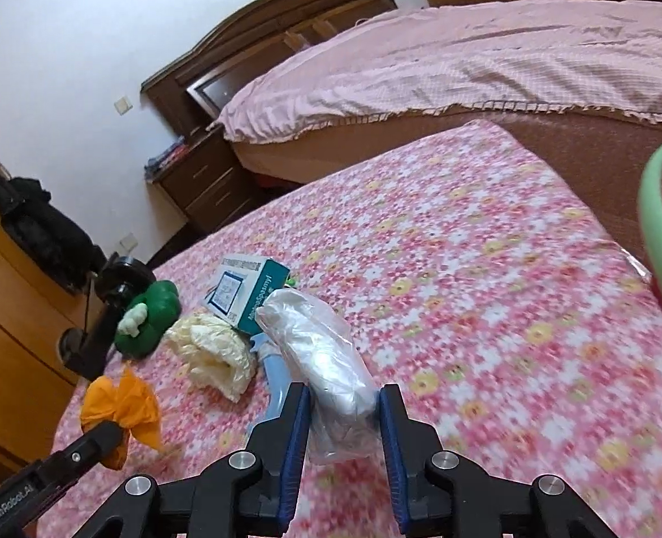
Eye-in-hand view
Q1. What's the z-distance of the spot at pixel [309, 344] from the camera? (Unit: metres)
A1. 0.121 metres

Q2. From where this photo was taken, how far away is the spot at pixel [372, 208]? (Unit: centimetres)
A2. 28.8 centimetres

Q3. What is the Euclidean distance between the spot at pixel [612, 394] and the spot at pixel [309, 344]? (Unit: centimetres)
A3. 12.7 centimetres

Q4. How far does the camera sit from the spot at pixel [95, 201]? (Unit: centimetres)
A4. 162.4 centimetres

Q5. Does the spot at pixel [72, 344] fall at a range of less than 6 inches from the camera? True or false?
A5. false

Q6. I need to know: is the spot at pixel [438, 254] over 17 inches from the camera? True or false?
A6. false

